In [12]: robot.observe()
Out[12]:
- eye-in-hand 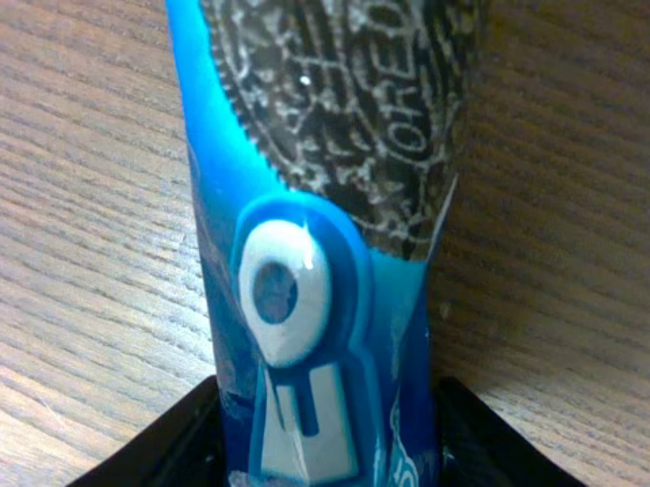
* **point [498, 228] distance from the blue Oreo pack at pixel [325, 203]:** 44 mm
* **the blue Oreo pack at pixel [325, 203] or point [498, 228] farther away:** point [498, 228]
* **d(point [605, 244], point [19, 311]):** 135 mm
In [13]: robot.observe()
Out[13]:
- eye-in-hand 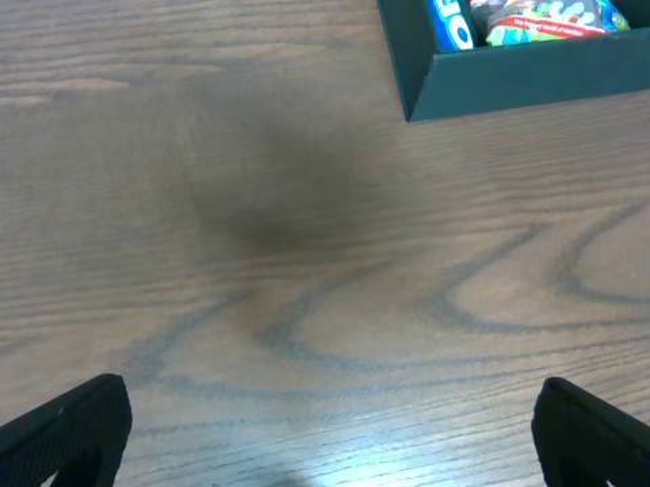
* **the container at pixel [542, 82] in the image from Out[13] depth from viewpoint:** 316 mm
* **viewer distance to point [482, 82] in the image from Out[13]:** 302 mm
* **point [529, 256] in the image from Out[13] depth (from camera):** 314 mm
